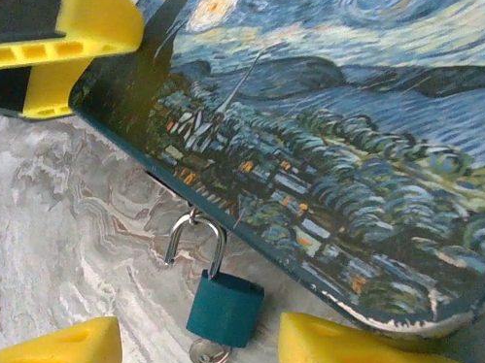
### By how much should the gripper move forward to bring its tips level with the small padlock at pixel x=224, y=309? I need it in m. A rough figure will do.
About 0.03m

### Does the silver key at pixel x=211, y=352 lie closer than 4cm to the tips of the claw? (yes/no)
No

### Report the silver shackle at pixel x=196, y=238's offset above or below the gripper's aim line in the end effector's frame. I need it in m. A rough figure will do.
Down 0.03m

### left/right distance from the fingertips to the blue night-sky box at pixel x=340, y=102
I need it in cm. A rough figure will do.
Right 3cm

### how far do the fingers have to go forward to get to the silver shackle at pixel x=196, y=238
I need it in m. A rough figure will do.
About 0.09m

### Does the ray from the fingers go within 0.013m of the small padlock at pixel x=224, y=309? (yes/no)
No

